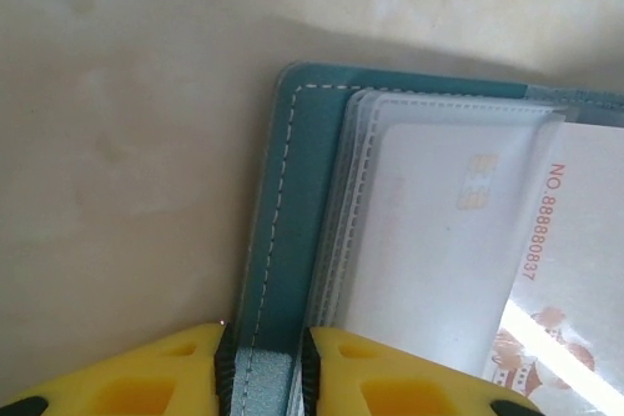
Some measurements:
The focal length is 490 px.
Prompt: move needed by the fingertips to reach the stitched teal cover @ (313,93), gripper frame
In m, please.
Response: right 0.007, then up 0.048, then forward 0.009

